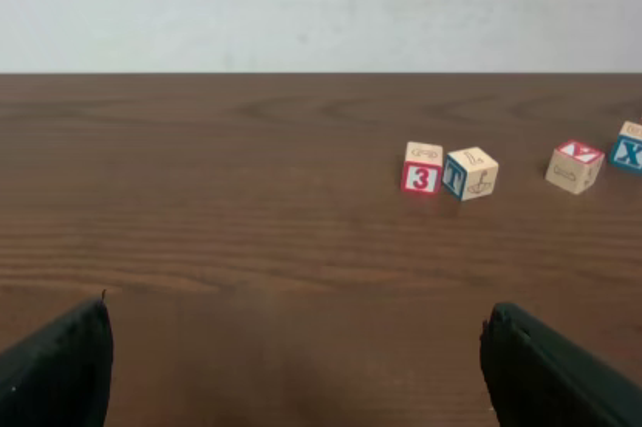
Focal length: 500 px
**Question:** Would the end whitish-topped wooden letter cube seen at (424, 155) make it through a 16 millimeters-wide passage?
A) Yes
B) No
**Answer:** B

